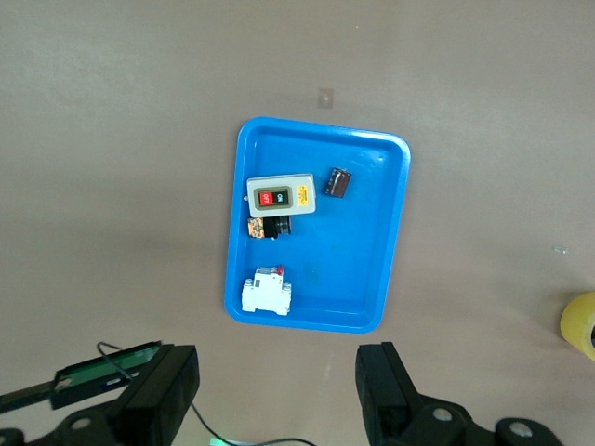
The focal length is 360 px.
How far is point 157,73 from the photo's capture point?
540 millimetres

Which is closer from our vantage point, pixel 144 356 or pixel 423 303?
pixel 144 356

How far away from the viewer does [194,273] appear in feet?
1.997

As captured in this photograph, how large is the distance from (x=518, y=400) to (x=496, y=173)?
0.435m

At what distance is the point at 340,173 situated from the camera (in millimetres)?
554

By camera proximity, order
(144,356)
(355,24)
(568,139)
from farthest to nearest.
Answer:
(568,139) → (355,24) → (144,356)

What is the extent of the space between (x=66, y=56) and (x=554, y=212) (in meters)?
0.811

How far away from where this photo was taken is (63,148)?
0.560m

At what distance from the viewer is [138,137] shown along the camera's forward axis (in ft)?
1.836

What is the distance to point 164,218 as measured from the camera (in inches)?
23.13

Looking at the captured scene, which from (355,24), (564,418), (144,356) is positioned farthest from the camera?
(564,418)

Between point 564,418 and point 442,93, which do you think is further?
point 564,418

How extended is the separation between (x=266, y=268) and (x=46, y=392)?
0.330 metres

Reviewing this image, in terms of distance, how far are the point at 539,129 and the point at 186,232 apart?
59.3 cm

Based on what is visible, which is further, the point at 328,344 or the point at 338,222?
the point at 328,344

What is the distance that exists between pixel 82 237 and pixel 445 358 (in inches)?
26.24

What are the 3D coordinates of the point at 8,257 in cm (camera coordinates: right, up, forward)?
(-48.6, -5.1, 59.5)

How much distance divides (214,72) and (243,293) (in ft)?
1.133

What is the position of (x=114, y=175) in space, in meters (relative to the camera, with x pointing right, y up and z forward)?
(-0.296, 0.083, 0.571)

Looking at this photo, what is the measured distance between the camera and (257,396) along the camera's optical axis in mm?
662

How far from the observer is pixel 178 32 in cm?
52.8

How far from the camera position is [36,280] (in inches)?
23.81

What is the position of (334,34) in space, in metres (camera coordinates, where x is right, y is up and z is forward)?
(0.050, 0.286, 0.533)
